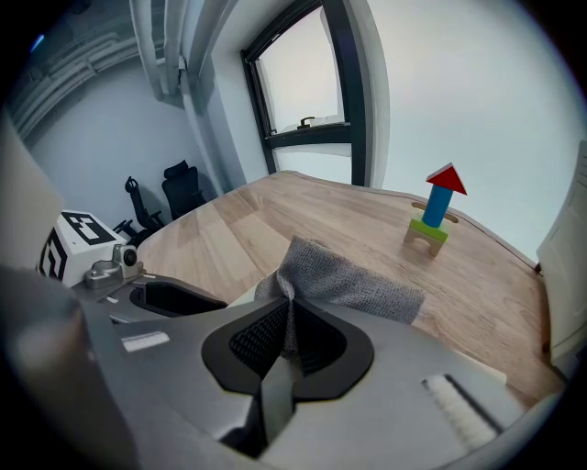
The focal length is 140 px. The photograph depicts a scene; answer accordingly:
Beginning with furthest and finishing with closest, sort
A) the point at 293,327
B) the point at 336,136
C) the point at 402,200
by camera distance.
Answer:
1. the point at 336,136
2. the point at 402,200
3. the point at 293,327

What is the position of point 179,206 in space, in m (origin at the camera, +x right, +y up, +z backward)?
(-1.360, 0.272, -1.356)

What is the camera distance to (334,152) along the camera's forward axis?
730mm

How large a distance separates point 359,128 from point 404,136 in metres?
0.209

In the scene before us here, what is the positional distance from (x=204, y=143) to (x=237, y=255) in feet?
5.608

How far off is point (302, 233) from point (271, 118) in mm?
1217

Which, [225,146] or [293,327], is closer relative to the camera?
[293,327]

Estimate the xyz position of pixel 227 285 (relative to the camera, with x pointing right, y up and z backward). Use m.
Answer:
(-0.107, -0.090, -0.200)

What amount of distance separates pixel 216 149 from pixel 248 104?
0.745 meters

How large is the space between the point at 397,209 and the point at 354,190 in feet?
0.464

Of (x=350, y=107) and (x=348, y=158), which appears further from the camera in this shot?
(x=348, y=158)

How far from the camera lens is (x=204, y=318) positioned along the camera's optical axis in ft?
0.188

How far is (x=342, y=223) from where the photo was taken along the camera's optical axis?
0.270 metres

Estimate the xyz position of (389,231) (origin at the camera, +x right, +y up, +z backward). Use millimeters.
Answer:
(177, -5, -225)

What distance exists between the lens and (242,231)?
1.026ft

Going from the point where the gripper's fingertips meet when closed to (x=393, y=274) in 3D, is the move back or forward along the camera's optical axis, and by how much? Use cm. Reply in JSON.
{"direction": "forward", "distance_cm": 5.5}

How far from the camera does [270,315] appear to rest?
0.078m

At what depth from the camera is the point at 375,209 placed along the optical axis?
28.5 cm

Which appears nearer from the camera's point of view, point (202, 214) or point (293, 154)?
point (202, 214)

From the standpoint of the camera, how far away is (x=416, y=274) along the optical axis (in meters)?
0.149

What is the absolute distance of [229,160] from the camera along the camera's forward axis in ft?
4.118

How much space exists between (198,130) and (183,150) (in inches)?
13.62

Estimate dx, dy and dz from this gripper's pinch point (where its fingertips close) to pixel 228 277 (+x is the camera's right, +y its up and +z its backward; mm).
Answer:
(-102, -29, -106)

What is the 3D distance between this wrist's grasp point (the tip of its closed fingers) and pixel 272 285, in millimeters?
14

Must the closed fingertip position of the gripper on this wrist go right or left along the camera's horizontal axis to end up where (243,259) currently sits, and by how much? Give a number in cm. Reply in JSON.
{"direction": "left", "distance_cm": 8.5}

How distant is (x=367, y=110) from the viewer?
437mm

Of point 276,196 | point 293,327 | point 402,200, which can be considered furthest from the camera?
point 276,196
